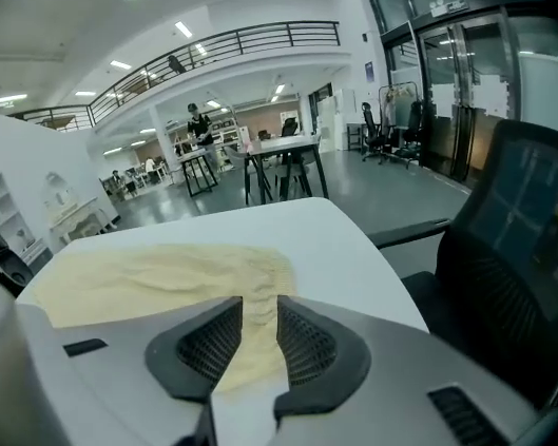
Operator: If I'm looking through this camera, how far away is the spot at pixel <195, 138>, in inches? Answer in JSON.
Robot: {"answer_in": 107.0}
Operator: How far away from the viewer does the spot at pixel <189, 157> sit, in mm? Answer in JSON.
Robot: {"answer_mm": 2469}
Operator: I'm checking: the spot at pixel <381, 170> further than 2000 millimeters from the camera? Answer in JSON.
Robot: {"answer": true}
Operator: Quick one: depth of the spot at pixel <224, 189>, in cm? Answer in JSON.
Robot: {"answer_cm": 292.9}
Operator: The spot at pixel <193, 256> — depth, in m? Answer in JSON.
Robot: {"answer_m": 0.252}
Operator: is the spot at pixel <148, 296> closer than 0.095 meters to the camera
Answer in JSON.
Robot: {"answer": false}
